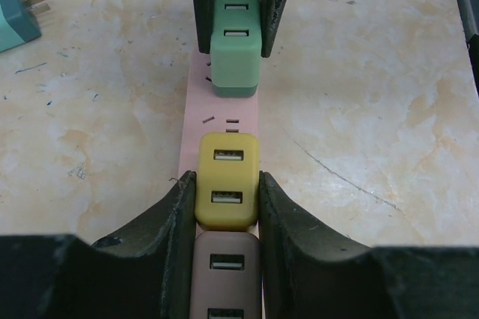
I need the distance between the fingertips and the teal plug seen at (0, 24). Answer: Approximately 21.5 centimeters.
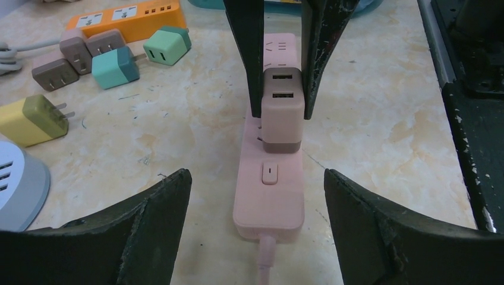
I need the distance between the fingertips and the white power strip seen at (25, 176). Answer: Approximately 19.8 centimeters.
